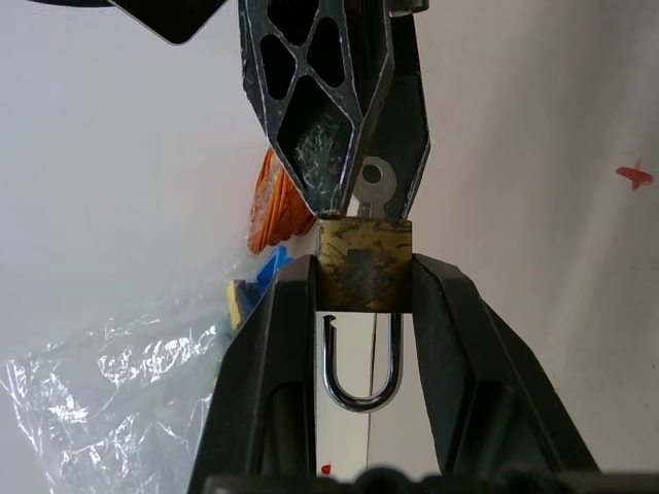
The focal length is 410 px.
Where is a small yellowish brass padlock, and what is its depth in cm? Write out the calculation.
Pixel: (362, 266)
Edges: (363, 217), (363, 312)
Size in the image = 312 - 217 = 95 px
Real size ~ 2.2 cm
Distance = focal length * real size / size in the image = 410 * 2.2 / 95 = 9.5 cm
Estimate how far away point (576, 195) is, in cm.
17.9
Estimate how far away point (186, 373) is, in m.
0.507
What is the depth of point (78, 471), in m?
0.481
